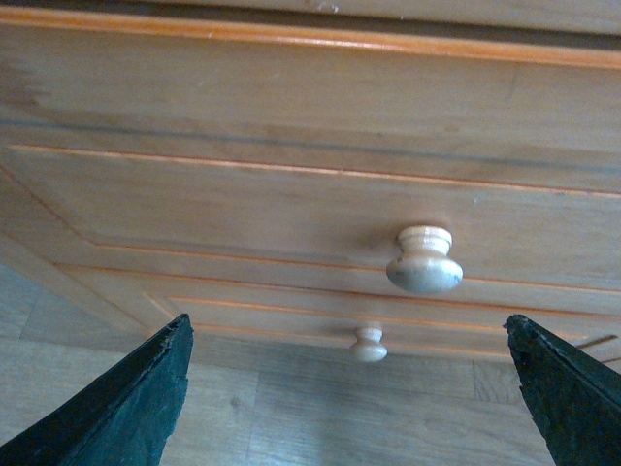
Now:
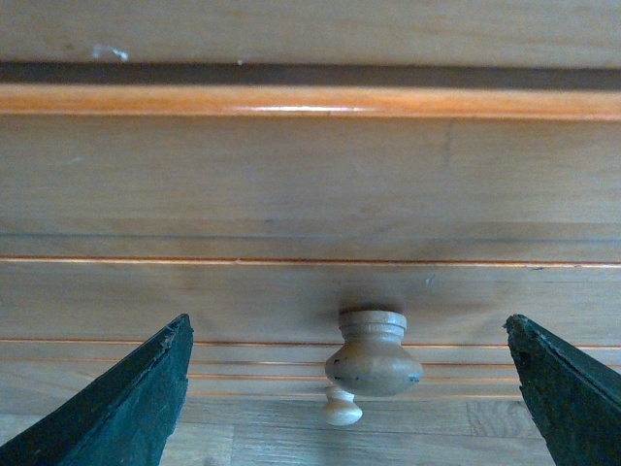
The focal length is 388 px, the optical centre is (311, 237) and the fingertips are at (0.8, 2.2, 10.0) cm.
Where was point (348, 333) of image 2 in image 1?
[407, 243]
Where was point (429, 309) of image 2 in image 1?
[470, 231]
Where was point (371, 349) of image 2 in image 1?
[426, 253]
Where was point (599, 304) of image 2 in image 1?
[603, 235]
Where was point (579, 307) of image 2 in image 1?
[588, 238]
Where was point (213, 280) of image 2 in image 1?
[317, 188]
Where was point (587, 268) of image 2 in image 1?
[597, 196]
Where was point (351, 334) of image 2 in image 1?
[409, 244]
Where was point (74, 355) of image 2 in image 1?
[157, 270]
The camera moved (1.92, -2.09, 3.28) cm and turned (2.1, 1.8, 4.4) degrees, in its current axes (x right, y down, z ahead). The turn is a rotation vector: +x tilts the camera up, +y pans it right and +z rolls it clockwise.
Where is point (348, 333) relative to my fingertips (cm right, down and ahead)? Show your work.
In image 1: (407, 243)
Lens distortion: small
With the camera's turn undone = (407, 243) rotated by (-2.1, -1.8, -4.4) degrees = (395, 250)
Disparity in y = 250 - 333 = -83 px
Pixels from centre = 250 - 237 = 13 px
Depth = (focal length × move down - pixels from centre × move ahead) / disparity = (388 × (-2.09) - 13 × 3.28) / (-83) = (-810.92 - 42.64) / (-83) = -853.56 / (-83) = 10.3 cm
Right of the camera = (x - centre x) × depth / focal length = (348 - 311) × 10.3 / 388 = 1.0 cm
Down from the camera = (y - centre y) × depth / focal length = (333 - 237) × 10.3 / 388 = 2.5 cm
Offset = (right, down, depth) - fingertips = (1.0, 2.5, 10.3) - (0.8, 2.2, 10.0) = (0.2, 0.3, 0.3) cm
Between the fingers? yes
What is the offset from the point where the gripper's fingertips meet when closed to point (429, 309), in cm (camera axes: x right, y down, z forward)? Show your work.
In image 1: (470, 231)
Lens distortion: small
With the camera's turn undone = (470, 231) rotated by (-2.1, -1.8, -4.4) degrees = (456, 234)
Disparity in y = 234 - 309 = -75 px
Pixels from centre = 234 - 237 = -3 px
Depth = (focal length × move down - pixels from centre × move ahead) / disparity = (388 × (-2.09) - (-3) × 3.28) / (-75) = (-810.92 - (-9.84)) / (-75) = -801.08 / (-75) = 10.7 cm
Right of the camera = (x - centre x) × depth / focal length = (429 - 311) × 10.7 / 388 = 3.3 cm
Down from the camera = (y - centre y) × depth / focal length = (309 - 237) × 10.7 / 388 = 2.0 cm
Offset = (right, down, depth) - fingertips = (3.3, 2.0, 10.7) - (0.8, 2.2, 10.0) = (2.5, -0.2, 0.7) cm
Between the fingers? maybe
